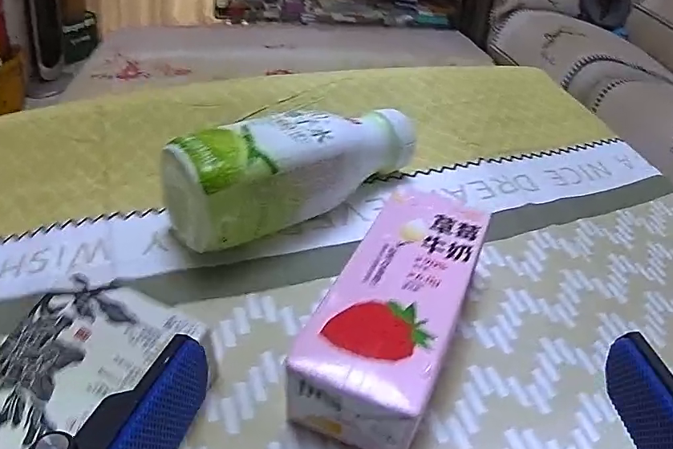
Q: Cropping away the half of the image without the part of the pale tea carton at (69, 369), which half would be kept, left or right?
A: left
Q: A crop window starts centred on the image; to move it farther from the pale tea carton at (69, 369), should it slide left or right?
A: right
